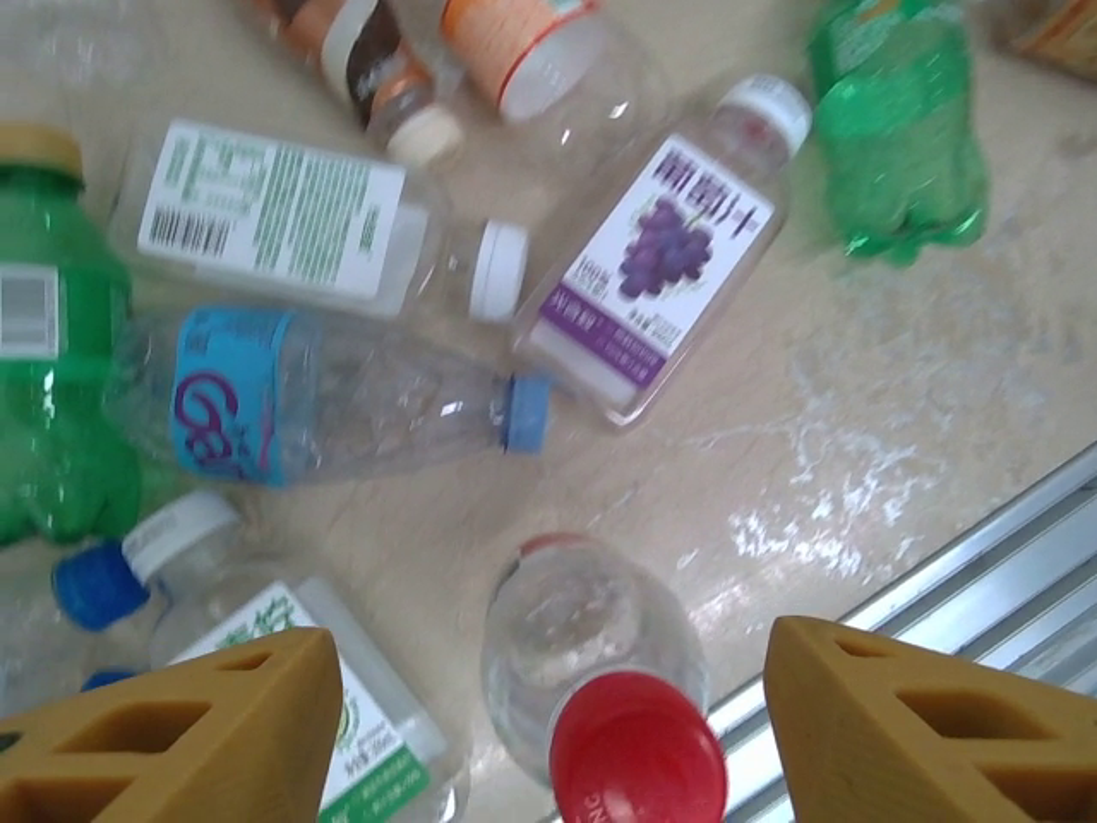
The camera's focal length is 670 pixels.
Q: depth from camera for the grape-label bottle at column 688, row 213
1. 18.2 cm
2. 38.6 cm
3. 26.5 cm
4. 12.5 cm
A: 3
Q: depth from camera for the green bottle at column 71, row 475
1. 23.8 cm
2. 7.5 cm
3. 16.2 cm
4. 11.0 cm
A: 1
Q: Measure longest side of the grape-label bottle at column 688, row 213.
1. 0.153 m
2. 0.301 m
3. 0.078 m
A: 1
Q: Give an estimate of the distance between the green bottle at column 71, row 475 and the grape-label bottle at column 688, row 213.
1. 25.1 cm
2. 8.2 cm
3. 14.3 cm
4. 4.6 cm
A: 1
